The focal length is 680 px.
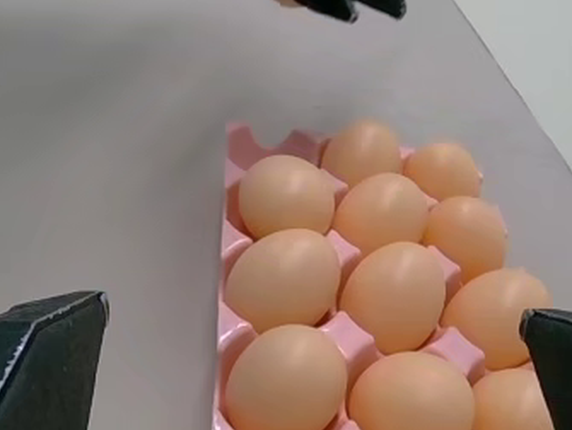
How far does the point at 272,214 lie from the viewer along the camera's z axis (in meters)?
0.283

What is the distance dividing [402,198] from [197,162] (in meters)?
0.114

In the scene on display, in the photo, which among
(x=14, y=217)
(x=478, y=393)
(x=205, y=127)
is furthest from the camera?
(x=205, y=127)

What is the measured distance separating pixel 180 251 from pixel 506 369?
0.150m

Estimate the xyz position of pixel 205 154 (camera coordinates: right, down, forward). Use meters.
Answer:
(-0.043, -0.032, 0.366)

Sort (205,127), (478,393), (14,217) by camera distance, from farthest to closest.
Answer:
(205,127) → (14,217) → (478,393)

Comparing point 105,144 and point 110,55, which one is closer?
point 105,144

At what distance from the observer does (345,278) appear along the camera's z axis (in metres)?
0.279

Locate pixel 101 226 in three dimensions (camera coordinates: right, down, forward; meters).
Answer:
(-0.084, 0.005, 0.308)

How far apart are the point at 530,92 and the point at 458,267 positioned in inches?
10.15

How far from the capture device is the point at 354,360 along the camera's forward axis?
0.796 feet

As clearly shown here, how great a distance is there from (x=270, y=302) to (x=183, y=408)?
0.053 meters

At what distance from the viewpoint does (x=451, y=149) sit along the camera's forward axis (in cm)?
34.8

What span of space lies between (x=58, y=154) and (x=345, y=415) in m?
0.197

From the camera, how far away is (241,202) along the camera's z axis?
0.295 metres

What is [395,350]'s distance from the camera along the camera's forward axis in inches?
10.21

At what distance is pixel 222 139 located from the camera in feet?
1.240

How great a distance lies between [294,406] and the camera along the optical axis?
217 millimetres

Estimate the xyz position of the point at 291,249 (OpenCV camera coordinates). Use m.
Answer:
(0.002, 0.013, 0.258)

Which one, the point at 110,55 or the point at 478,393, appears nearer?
the point at 478,393

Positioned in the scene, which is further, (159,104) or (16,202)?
(159,104)

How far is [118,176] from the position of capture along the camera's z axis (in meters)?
0.336

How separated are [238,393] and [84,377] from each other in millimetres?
137
